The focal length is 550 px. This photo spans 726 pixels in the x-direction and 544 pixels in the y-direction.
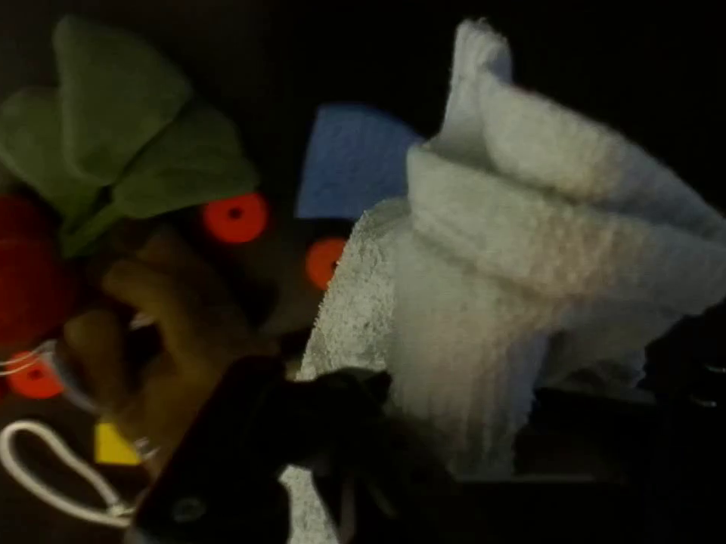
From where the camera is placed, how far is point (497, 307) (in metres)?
0.115

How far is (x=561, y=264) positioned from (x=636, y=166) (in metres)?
0.024

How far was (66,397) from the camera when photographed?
37.0 cm

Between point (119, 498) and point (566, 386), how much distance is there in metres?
0.385

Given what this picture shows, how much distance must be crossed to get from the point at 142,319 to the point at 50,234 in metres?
0.069

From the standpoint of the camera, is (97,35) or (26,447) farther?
(26,447)

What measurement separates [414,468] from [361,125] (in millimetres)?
253

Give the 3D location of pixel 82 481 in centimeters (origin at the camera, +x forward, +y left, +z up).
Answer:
(40.0, 20.5, -15.4)

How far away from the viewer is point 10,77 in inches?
11.41

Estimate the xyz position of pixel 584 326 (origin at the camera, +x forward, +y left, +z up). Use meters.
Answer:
(0.121, -0.048, -0.012)

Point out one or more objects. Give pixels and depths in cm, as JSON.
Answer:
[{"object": "sponge", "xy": [353, 162], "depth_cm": 32.4}, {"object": "towel", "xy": [523, 249], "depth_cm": 11.2}]

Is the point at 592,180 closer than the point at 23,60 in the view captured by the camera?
Yes

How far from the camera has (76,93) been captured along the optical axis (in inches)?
10.71

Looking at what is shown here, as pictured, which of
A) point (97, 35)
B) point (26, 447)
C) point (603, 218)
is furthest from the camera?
point (26, 447)

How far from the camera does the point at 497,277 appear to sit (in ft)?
0.380

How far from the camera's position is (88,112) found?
276 millimetres

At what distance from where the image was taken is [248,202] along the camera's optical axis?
0.328 m

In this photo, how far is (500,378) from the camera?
116 millimetres
